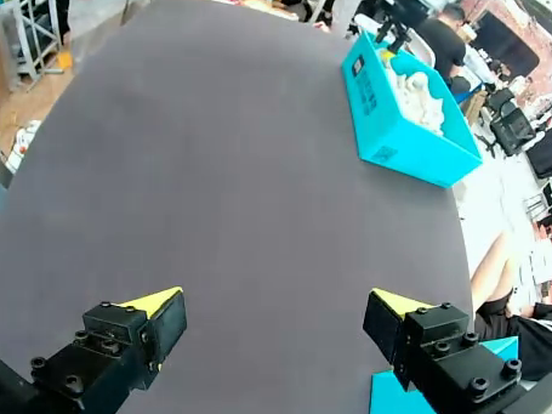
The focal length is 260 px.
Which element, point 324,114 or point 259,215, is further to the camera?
point 324,114

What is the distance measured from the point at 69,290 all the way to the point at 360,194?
0.506 metres

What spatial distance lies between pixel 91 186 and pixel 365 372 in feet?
1.671

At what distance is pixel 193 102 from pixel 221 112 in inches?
2.29

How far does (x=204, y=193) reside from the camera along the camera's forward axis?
0.369m

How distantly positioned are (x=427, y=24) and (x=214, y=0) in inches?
60.36

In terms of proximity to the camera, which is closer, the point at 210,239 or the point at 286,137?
the point at 210,239

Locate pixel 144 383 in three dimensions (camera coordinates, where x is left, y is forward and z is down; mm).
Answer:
(45, 64, 61)

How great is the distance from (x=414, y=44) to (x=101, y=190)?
206.7cm

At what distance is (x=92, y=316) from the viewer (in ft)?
0.211

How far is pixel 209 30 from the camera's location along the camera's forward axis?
0.553 m

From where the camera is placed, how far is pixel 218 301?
313 millimetres

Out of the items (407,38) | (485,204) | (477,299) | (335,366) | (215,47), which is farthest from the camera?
(485,204)

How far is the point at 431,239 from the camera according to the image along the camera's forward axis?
19.00 inches

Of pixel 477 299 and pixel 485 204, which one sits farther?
pixel 485 204

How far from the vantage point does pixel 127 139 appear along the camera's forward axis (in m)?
0.362

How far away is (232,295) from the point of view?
0.322 meters

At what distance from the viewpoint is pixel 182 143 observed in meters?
0.391

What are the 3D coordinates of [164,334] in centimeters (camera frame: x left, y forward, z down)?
(4.4, 8.6, 5.1)

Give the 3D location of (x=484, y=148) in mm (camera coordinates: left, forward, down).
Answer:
(-2791, 2509, -757)

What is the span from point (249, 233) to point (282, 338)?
0.512ft

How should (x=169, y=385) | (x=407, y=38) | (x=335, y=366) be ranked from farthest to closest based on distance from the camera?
(x=407, y=38) > (x=335, y=366) > (x=169, y=385)

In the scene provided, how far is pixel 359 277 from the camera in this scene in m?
0.391
